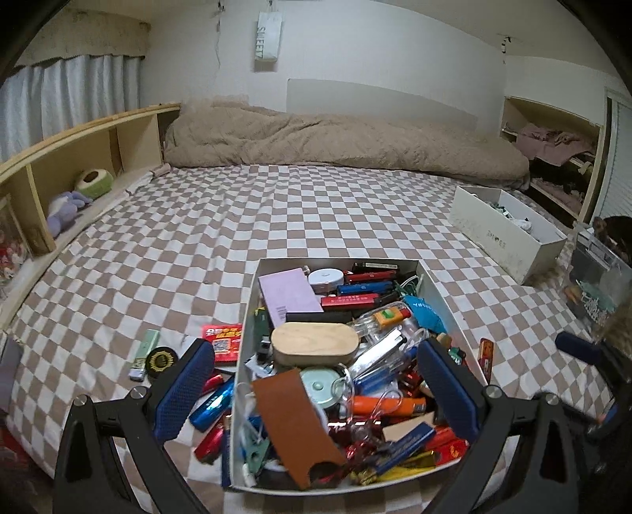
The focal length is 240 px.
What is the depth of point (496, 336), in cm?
30.9
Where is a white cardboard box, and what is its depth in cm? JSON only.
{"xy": [253, 301], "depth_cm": 31.2}
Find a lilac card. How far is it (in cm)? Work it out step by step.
Location: (288, 295)
Edge pixels: (265, 302), (312, 287)
Size in the image = √((312 − 265)² + (302 − 287)²) = 49 px
True size ≈ 6.5 cm
Distance from the camera = focal length × true size ÷ size in the image = 240 × 6.5 ÷ 49 = 31.8 cm
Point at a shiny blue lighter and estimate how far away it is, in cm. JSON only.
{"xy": [213, 403], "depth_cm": 22.4}
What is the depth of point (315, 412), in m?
0.181
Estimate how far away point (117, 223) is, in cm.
50.6
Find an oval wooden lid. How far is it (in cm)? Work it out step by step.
Location: (314, 342)
Edge pixels: (271, 344), (358, 346)
Size in the image = √((358 − 271)² + (346 − 344)²) = 87 px
True size ≈ 9.0 cm
Distance from the camera = focal length × true size ÷ size in the image = 240 × 9.0 ÷ 87 = 24.8 cm
